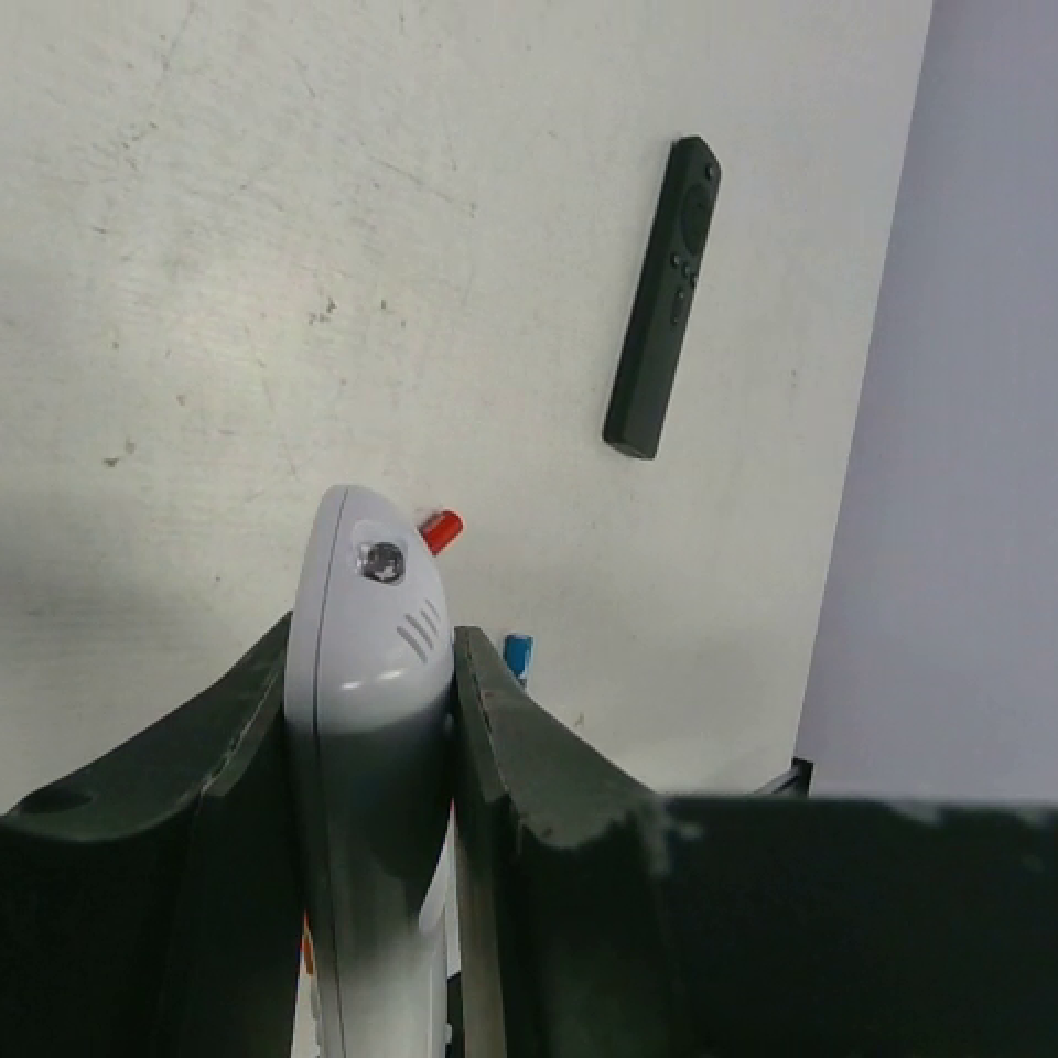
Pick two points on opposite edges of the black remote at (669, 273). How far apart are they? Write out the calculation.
Physical span: about 15.2 cm
Edges: (627, 452), (702, 140)
Apparent span = sqrt((702 - 627)^2 + (452 - 140)^2) = 321 px
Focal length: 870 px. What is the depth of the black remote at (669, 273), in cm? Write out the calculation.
Distance from the camera = focal length * physical span / apparent span = 870 * 15.2 / 321 = 41.2 cm
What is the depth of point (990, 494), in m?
0.703
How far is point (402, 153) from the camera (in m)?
0.273
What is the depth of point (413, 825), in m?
0.118
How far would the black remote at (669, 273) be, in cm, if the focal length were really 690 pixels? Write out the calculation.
Distance from the camera = focal length * physical span / apparent span = 690 * 15.2 / 321 = 32.7 cm
